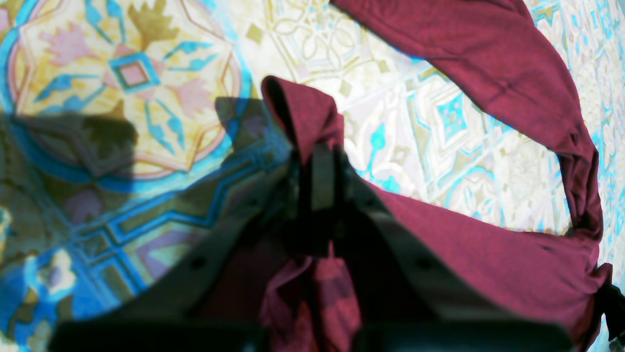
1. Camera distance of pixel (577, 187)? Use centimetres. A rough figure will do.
About 31 cm
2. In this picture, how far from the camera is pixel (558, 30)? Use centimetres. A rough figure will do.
About 27 cm
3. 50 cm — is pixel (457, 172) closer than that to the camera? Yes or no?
Yes
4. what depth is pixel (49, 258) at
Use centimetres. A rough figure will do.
About 9 cm
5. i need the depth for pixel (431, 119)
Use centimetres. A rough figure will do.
About 19 cm
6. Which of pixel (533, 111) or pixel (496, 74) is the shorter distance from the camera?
Pixel (496, 74)
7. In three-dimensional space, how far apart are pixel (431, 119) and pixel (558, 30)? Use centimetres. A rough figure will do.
About 22 cm
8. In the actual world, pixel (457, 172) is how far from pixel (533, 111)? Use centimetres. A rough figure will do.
About 12 cm
